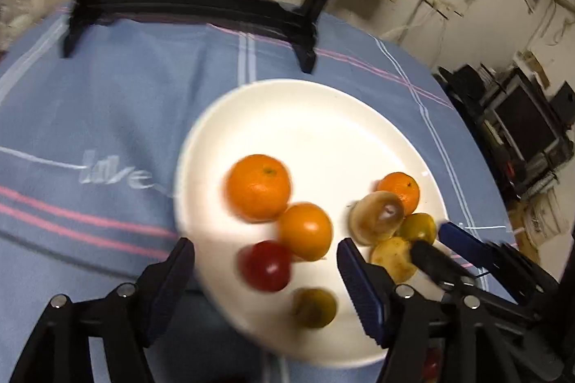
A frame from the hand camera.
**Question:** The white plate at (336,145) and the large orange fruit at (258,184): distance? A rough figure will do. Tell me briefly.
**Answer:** 5 inches or so.

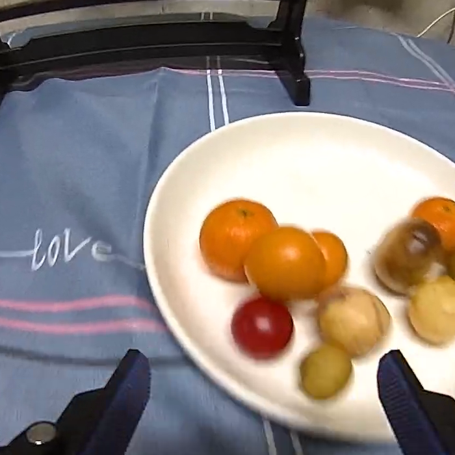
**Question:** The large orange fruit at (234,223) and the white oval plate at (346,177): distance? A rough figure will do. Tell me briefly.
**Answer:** 5 inches or so.

